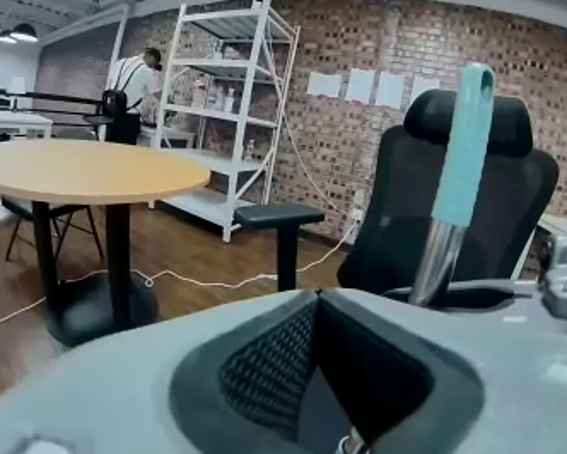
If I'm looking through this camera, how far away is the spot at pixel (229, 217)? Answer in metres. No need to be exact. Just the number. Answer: 2.2
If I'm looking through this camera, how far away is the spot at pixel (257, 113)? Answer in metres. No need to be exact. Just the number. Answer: 2.5
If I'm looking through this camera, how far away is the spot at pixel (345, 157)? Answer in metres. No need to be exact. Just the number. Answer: 2.2
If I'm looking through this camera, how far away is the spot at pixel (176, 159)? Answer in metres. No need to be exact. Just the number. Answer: 1.3
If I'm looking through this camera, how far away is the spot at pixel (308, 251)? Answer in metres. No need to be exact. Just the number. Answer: 2.3
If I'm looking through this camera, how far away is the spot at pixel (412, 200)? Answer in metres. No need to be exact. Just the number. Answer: 0.7
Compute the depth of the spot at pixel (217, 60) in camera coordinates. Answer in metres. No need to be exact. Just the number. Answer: 1.9
